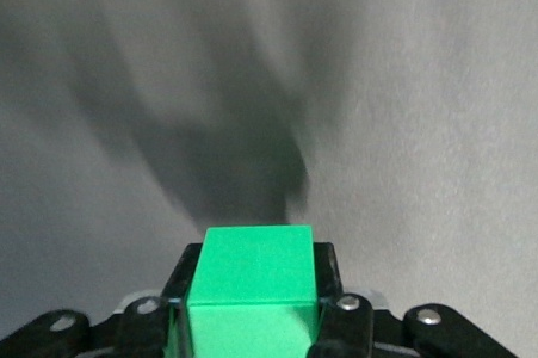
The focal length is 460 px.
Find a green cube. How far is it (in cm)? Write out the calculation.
Location: (254, 321)
Edges: (185, 312), (319, 308)
Span in the image = √((319 - 185)² + (312 - 308)²) = 134 px
Real span ≈ 3.5 cm
Distance from the camera = focal length × real span / span in the image = 460 × 3.5 / 134 = 12.0 cm
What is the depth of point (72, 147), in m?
0.17
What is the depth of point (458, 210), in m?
0.17
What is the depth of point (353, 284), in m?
0.20
